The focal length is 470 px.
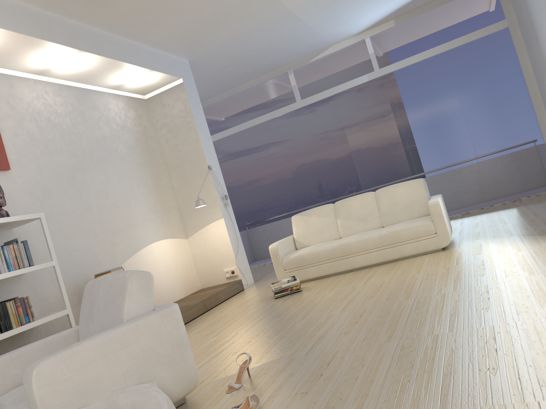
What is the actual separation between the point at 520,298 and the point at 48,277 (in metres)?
4.27

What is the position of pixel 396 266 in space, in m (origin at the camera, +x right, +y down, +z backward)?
(1.36, 0.67, -5.18)

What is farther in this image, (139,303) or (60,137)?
(60,137)

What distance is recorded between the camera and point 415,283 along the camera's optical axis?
4.12 metres

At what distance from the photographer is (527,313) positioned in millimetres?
2593

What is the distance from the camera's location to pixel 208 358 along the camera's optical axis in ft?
12.0

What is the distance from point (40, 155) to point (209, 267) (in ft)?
9.49

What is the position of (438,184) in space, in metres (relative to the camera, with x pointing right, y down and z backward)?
(2.86, -0.35, -8.20)

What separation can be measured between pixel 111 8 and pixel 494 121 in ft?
19.9

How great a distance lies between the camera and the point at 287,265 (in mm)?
5960

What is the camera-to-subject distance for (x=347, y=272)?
569 cm

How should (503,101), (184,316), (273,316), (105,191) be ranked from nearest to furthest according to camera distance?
(273,316) < (184,316) < (105,191) < (503,101)

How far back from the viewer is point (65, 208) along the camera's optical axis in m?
5.25

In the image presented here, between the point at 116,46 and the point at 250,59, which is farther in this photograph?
the point at 250,59

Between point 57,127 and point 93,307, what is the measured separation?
3.26 metres

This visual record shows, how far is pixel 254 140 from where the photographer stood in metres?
13.8

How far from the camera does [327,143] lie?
570 inches

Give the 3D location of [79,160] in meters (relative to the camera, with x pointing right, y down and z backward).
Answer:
(-2.31, -0.53, -5.64)

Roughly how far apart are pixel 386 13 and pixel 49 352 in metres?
7.12

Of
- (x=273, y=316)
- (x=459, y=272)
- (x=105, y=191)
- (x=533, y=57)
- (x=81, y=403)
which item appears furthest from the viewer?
(x=533, y=57)

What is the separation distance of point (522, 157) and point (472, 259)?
13.6 ft

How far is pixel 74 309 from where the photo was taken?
499cm

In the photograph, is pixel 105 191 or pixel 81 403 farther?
pixel 105 191
